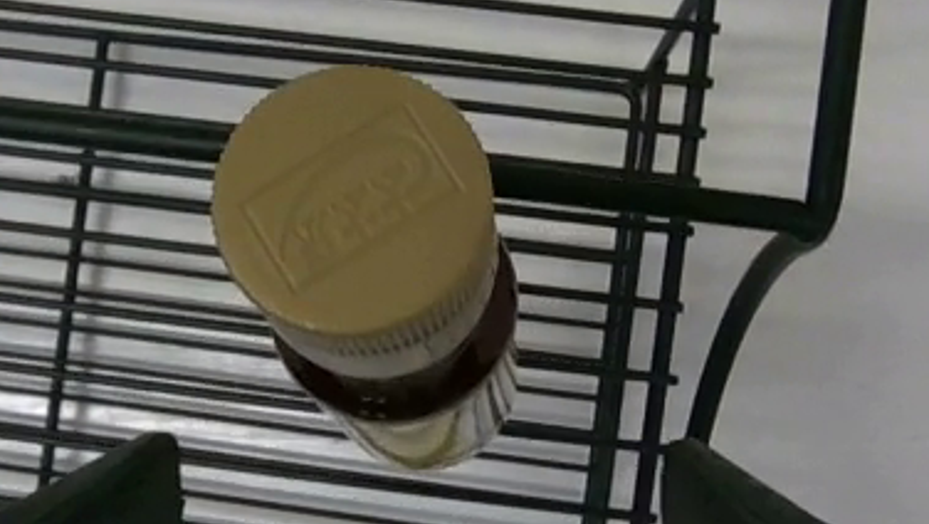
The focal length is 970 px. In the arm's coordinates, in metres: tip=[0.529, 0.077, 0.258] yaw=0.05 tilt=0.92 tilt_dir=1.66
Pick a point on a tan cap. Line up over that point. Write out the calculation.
Tan cap: pixel (359, 216)
Going straight down, the gripper lands at: (422, 453)
Gap right in the picture ≈ -0.001 m
Gap up in the picture ≈ 0.028 m
Picture right, in the arm's axes = (cos(yaw), sin(yaw)) = (cos(0.05), sin(0.05)) = (0.999, 0.050)
Picture up, in the arm's axes = (-sin(yaw), cos(yaw)) = (-0.050, 0.999)
Move = gap right × picture right + gap up × picture up = -0.001 × (0.999, 0.050) + 0.028 × (-0.050, 0.999) = (-0.002, 0.028) m
Target = tip + move = (0.529, 0.077) + (-0.002, 0.028) = (0.527, 0.105) m
Distance to move = √((-0.002)² + 0.028²) = 0.028 m
Lined up to begin with (within 0.02 m)? 0.028 ≥ 0.02, so no
